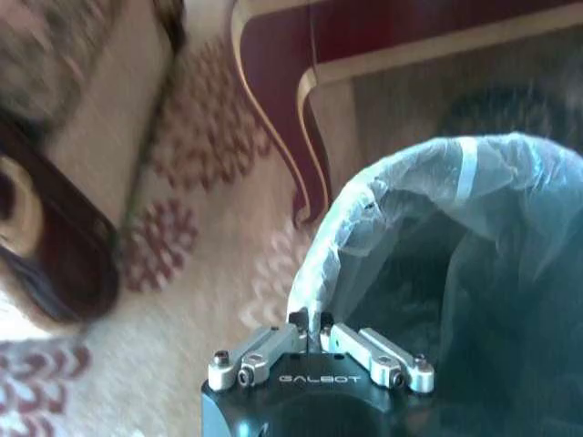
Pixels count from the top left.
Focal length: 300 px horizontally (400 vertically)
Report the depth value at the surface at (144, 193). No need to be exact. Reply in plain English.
It's 912 mm away.
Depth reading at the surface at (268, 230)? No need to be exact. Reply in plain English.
794 mm or so.
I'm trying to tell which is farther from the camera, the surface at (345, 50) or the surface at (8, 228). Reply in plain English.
The more distant is the surface at (8, 228).
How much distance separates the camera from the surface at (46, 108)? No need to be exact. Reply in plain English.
Maybe 568 mm.
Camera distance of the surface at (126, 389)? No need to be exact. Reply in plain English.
Its depth is about 672 mm.
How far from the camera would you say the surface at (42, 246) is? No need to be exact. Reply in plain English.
Depth: 547 mm.
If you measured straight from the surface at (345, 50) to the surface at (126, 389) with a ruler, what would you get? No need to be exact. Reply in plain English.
Straight line: 705 mm.
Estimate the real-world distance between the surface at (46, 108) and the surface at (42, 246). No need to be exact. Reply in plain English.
roughly 199 mm
